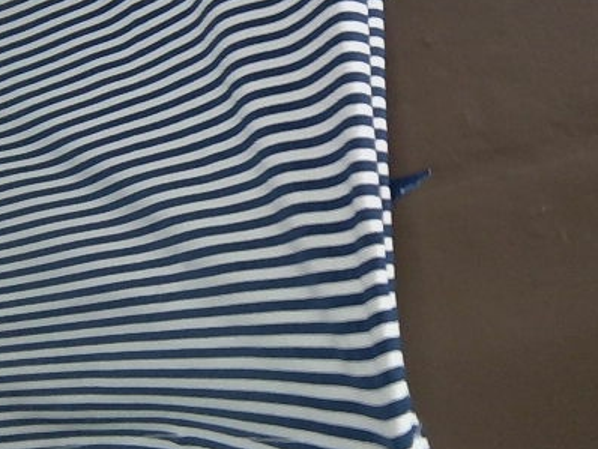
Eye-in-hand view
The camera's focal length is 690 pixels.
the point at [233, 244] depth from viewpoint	23.0 cm
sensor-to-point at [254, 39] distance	24.0 cm
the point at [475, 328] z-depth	30.3 cm
